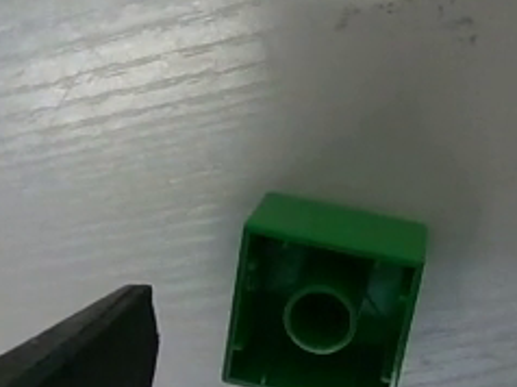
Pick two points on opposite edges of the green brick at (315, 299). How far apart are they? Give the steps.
Physical span ≈ 3.1 cm
Opposite edges: (237, 283), (409, 320)
Span in pixels = √((409 − 237)² + (320 − 283)²) = 176 px
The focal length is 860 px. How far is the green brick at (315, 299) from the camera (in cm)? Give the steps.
Depth = focal length × physical span / span in pixels = 860 × 3.1 / 176 = 15.1 cm
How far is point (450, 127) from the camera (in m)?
0.158
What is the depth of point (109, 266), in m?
0.174
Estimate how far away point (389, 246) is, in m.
0.148
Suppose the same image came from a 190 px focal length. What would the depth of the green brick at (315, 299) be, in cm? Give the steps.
Depth = focal length × physical span / span in pixels = 190 × 3.1 / 176 = 3.3 cm
